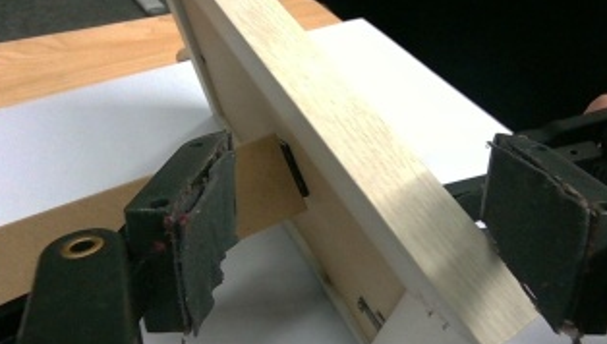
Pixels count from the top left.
(1) checking depth order, the surface at column 184, row 190 or the brown easel leg at column 2, row 259 nearer the camera?
Options: the brown easel leg at column 2, row 259 | the surface at column 184, row 190
Solution: the surface at column 184, row 190
(2) how far away is the surface at column 461, row 109 from the camera in this shot
Options: 7 in | 34 in | 12 in | 20 in
Solution: 20 in
(3) Which lies at the greater depth: the surface at column 153, row 250 or the surface at column 416, row 72?
Options: the surface at column 153, row 250 | the surface at column 416, row 72
Solution: the surface at column 416, row 72
(4) When you look at this picture and think about how far things are from the camera, which would you say is nearer, the surface at column 513, row 205 or the surface at column 441, row 267?
Options: the surface at column 441, row 267 | the surface at column 513, row 205
Solution: the surface at column 513, row 205
(5) What's the depth of the surface at column 207, row 283 in this frame?
Options: 3 in | 2 in
Solution: 3 in
(6) Let me check the distance from the surface at column 416, row 72 to the brown easel leg at column 2, row 259.
Options: 107 in | 60 in | 33 in | 18 in
Solution: 18 in
